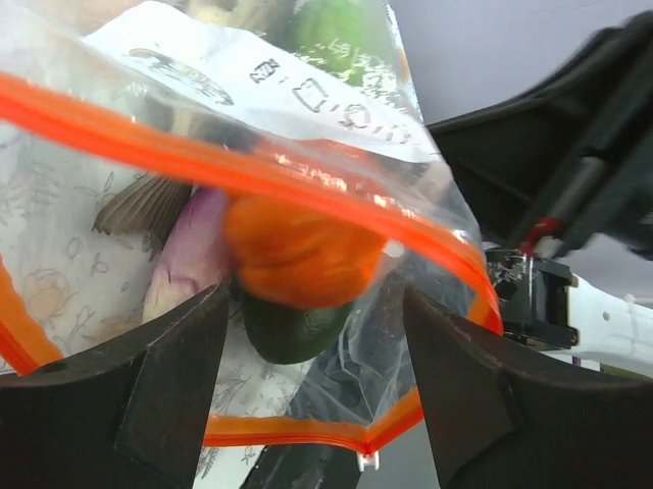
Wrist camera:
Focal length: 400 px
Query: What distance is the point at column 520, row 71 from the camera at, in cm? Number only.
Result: 47.1
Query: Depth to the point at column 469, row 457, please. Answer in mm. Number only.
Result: 86
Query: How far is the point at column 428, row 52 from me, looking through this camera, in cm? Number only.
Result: 50.0
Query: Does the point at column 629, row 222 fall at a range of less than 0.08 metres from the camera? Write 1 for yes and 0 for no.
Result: 0
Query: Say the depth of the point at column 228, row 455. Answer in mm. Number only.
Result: 220
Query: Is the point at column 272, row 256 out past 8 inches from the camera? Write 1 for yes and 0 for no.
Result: 0
